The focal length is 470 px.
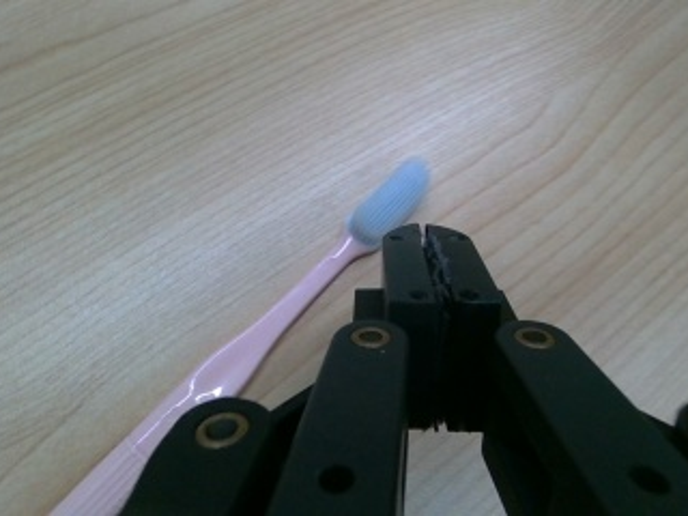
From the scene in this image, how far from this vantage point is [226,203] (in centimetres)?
13.3

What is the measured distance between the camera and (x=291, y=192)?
0.135 metres

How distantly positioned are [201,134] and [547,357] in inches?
4.34

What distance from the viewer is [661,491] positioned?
4.6 cm

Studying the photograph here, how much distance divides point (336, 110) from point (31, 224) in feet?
0.289

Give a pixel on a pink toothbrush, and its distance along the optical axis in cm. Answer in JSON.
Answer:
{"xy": [276, 317], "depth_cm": 12.8}

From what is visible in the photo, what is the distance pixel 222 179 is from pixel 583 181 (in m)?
0.111

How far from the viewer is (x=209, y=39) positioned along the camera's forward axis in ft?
0.461

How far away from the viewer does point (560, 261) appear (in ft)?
0.457

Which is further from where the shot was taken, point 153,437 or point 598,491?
point 153,437

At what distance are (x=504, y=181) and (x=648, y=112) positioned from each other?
6.1 cm

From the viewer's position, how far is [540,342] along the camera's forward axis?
0.072 metres

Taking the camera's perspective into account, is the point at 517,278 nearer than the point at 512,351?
No

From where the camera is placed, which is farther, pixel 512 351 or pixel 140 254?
pixel 140 254

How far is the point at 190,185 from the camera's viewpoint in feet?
0.435

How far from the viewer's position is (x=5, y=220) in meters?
0.127

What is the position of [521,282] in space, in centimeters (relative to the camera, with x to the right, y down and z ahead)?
(5.3, 0.7, 13.7)

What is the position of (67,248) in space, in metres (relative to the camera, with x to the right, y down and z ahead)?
(-0.072, -0.003, 0.127)
